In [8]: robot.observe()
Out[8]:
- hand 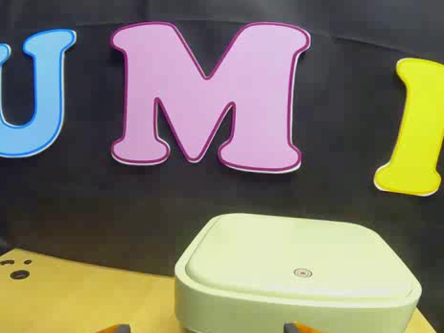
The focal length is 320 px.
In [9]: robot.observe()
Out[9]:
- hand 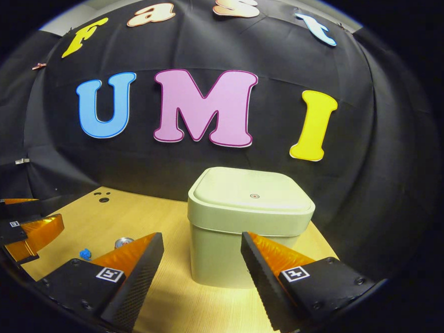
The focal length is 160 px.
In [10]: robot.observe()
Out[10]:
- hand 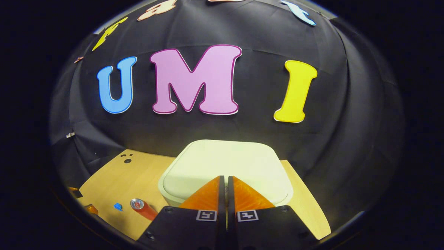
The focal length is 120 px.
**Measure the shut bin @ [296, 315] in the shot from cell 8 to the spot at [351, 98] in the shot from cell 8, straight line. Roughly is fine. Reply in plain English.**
Roughly 446 mm in a straight line.

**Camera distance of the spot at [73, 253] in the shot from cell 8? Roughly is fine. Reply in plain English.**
Its depth is about 708 mm.

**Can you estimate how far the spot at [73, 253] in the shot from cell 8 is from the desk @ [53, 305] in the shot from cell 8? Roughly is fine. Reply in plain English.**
199 mm or so.

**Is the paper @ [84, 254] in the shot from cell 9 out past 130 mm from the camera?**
Yep

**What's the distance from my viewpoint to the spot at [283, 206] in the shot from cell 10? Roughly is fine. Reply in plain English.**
Depth: 61 mm.

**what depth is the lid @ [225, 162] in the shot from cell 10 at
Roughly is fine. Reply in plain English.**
I'd estimate 214 mm.

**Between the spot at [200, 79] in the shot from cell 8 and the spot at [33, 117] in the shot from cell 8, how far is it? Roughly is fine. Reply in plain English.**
approx 360 mm

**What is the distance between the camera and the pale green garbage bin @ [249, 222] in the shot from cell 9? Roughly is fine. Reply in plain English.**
Estimated at 199 mm.

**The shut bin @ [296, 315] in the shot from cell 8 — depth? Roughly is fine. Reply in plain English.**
177 mm, roughly.

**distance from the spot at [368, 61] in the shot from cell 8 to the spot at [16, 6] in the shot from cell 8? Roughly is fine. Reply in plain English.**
Estimated: 736 mm.

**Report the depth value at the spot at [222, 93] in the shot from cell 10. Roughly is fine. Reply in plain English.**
Roughly 414 mm.

